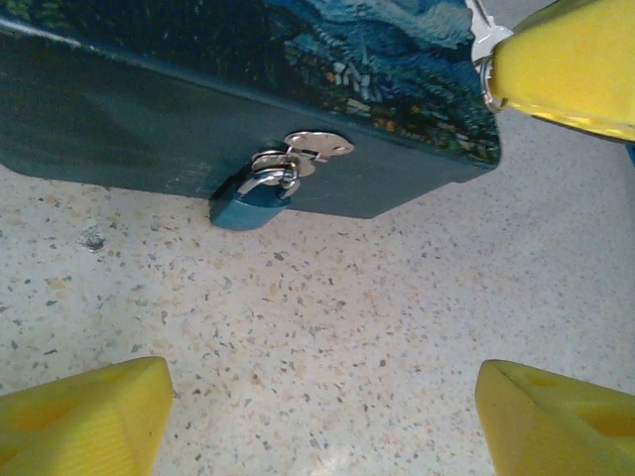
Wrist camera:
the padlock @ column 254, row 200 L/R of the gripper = left
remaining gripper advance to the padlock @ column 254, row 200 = 6.5 cm
